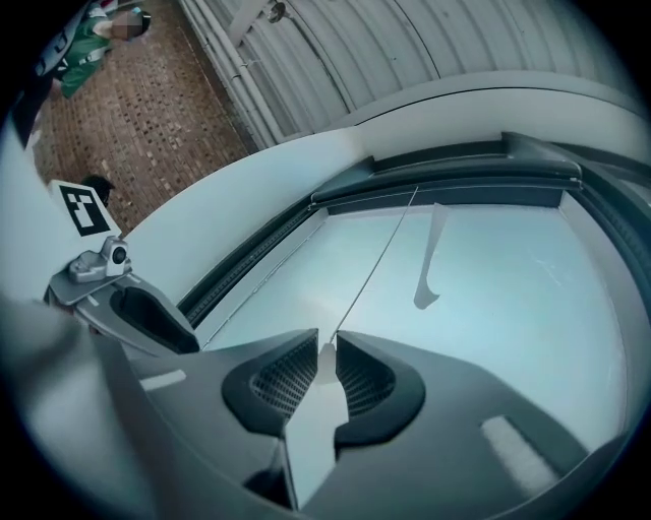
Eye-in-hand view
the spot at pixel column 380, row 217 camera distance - 16.8 inches.
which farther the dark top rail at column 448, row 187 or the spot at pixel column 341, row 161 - The spot at pixel column 341, row 161.
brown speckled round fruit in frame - False.
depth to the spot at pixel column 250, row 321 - 12.3 inches.
